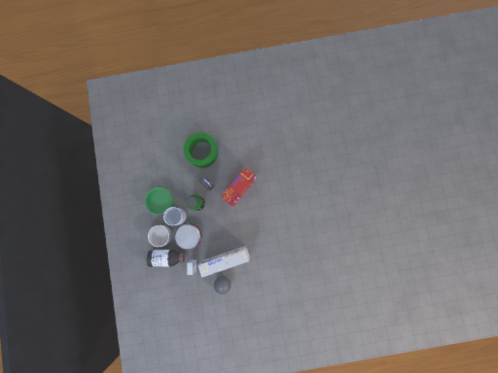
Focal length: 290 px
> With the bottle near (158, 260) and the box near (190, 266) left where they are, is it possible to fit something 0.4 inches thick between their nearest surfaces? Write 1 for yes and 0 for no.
1
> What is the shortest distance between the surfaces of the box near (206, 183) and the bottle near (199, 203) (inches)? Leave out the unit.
1.3
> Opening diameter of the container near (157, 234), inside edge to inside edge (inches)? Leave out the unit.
2.6
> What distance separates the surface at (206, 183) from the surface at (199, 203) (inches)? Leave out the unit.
2.7
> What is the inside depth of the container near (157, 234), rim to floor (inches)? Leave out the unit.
1.4
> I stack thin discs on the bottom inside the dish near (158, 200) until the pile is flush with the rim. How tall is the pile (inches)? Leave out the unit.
1.3
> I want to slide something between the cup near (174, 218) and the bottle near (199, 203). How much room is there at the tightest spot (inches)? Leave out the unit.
1.1
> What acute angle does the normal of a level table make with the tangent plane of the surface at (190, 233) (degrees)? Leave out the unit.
90
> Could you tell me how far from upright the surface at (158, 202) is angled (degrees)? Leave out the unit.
90
